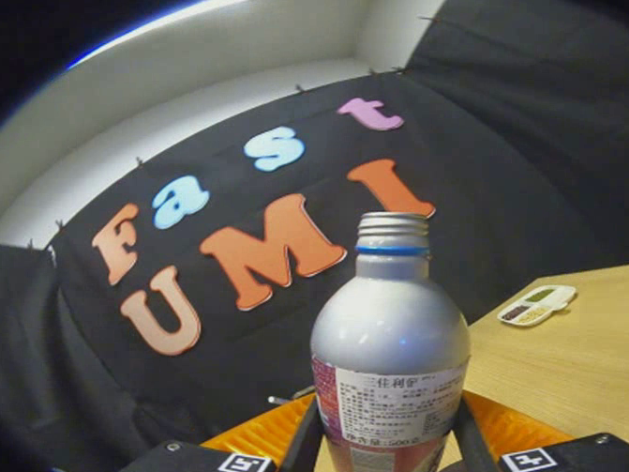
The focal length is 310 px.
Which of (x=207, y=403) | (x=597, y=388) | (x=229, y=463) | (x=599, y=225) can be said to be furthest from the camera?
(x=207, y=403)

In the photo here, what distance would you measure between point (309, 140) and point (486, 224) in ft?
2.160

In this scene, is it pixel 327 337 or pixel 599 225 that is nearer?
pixel 327 337

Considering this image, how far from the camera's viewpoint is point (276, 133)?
104.5cm

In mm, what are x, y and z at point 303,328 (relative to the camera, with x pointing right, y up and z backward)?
(-38, -299, -839)

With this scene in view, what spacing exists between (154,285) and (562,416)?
110.7cm

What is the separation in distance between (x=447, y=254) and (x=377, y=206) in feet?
0.868

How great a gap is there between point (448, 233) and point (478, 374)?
543 millimetres

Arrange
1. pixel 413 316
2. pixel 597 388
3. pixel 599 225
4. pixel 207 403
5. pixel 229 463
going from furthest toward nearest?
pixel 207 403 > pixel 599 225 > pixel 597 388 > pixel 413 316 > pixel 229 463

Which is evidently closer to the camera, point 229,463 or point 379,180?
point 229,463

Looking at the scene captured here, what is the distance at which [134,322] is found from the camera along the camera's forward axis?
0.924 metres

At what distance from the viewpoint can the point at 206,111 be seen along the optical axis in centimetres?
132.8

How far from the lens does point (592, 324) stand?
0.888 ft

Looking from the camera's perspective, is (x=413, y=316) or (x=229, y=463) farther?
(x=413, y=316)

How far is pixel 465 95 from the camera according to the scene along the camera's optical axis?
0.814m

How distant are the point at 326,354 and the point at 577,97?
827 millimetres

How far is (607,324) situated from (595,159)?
1.793 feet

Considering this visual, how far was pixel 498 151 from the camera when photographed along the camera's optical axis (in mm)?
793

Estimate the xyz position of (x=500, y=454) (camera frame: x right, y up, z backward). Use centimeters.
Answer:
(5.4, -7.5, -5.7)

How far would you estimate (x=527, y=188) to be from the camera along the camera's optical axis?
75.1 cm

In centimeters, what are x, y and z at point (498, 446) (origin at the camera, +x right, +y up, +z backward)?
(5.6, -7.6, -6.2)

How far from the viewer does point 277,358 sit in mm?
825

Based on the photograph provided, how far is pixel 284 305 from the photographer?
2.836 ft
